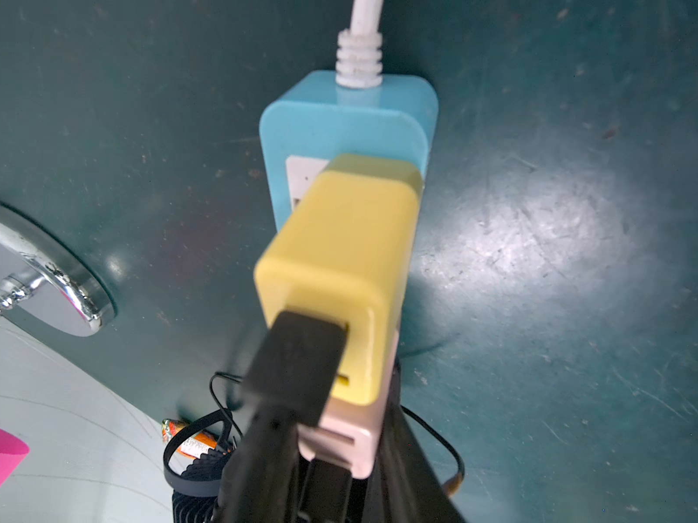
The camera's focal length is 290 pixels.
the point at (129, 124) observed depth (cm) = 14
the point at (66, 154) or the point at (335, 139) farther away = point at (66, 154)
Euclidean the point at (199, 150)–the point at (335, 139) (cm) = 9
